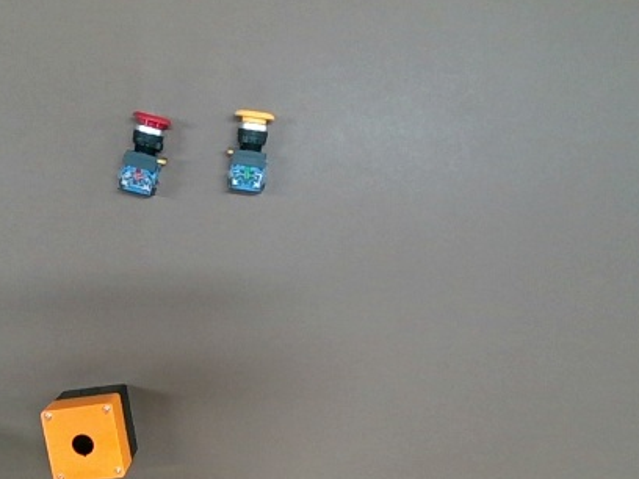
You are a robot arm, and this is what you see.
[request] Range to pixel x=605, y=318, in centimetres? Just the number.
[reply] 66.1
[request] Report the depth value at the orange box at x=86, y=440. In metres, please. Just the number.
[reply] 0.573
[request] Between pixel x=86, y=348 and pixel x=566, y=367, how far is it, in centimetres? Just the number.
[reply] 51.1
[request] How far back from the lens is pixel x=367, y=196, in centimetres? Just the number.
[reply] 62.9
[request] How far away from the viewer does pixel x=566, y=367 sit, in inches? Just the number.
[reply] 26.1
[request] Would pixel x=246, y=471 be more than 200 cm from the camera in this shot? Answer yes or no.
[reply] No.
